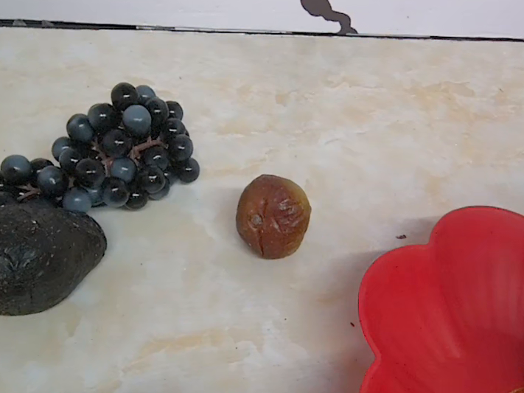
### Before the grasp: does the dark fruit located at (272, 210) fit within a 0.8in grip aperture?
nope

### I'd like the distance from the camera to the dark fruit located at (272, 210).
around 12.4in

